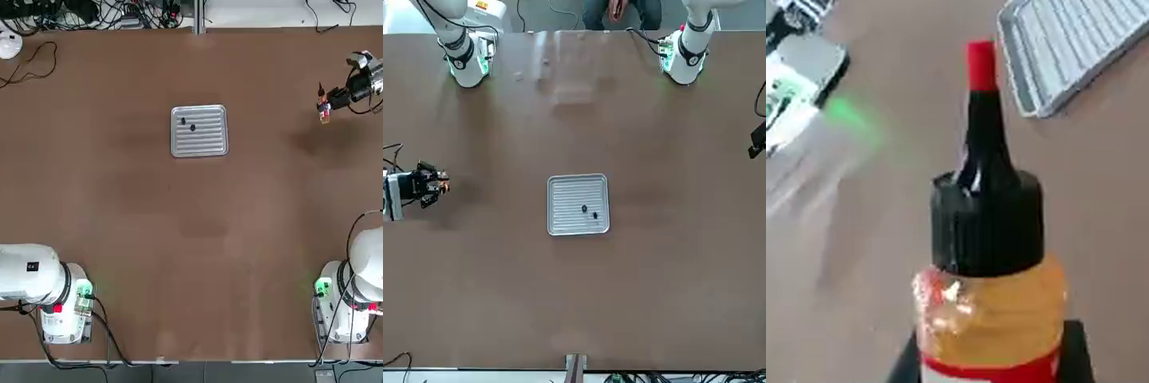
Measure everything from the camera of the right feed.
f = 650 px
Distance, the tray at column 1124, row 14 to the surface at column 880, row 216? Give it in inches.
12.6 inches
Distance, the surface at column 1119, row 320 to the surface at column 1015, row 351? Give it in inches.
10.1 inches
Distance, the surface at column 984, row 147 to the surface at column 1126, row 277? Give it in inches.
10.9 inches
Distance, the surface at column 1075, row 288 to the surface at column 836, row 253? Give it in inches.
14.6 inches
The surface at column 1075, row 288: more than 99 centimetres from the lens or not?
No
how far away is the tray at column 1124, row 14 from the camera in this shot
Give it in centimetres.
53.1 centimetres
